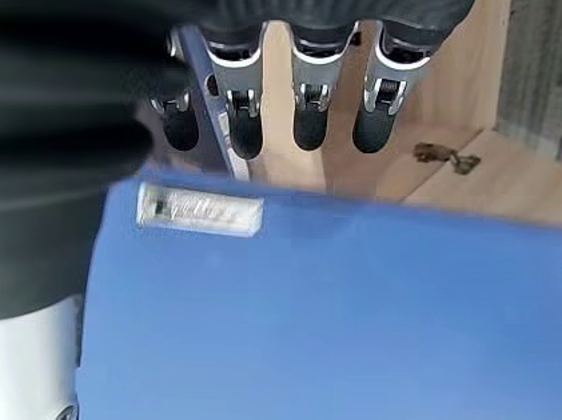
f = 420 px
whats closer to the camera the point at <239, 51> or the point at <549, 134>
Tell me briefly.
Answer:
It's the point at <239, 51>.
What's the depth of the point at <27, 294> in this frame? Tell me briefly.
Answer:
About 6.5 cm from the camera.
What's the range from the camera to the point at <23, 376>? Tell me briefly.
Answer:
Around 7.1 cm.
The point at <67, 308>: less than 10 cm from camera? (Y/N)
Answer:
Y
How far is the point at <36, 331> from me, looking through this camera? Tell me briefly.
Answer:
It's about 6.9 cm away.
